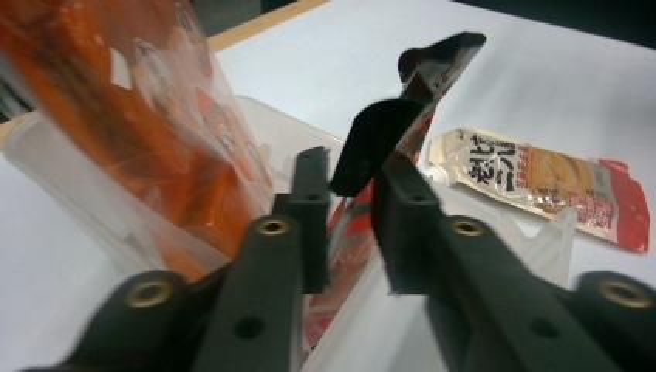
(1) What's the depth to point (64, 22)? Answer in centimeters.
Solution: 8.0 centimeters.
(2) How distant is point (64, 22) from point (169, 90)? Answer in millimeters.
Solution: 40 millimeters.
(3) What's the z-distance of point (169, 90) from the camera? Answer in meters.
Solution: 0.119 meters.
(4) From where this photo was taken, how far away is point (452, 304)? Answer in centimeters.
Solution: 6.6 centimeters.
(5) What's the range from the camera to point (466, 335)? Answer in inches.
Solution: 2.4 inches.
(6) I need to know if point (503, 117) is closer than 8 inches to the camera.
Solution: No.
